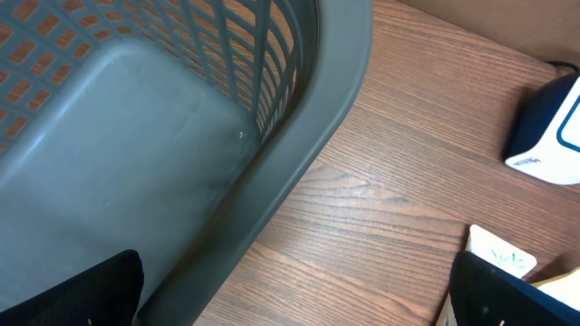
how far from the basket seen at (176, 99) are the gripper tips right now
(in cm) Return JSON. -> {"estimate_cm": 32}
